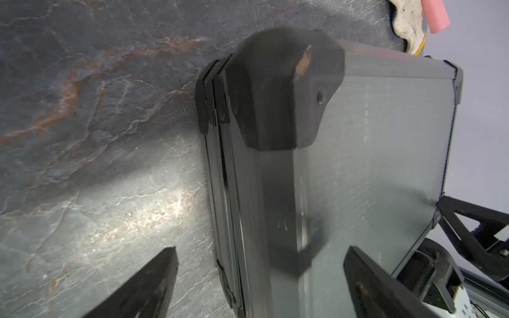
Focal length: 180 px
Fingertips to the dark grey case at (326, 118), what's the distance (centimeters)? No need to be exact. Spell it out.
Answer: Eight centimetres.
